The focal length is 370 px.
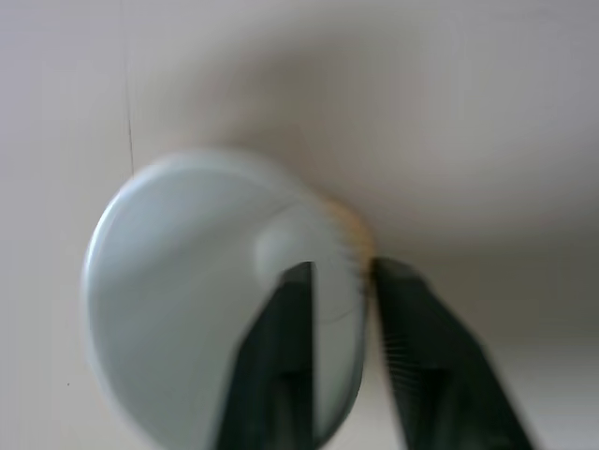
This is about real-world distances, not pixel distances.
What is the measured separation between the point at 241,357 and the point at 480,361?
0.043 meters

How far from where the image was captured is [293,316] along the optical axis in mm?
72

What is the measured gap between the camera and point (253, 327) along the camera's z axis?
0.238ft

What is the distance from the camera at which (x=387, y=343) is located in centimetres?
8.2

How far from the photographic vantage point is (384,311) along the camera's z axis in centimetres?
8.1

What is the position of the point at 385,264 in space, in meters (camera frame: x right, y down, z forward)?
(0.020, 0.009, 0.088)

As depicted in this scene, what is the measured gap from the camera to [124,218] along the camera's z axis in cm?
10.6

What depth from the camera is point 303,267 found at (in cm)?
8.8

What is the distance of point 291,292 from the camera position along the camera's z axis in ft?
0.257

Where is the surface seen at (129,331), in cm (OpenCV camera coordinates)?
(-4.8, 2.9, 10.3)

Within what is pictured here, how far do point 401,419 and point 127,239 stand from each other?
0.281 ft

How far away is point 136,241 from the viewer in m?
0.108

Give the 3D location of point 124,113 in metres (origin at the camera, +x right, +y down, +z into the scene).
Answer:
(-0.106, -0.069, 0.222)

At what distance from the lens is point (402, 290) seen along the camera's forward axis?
7.7cm
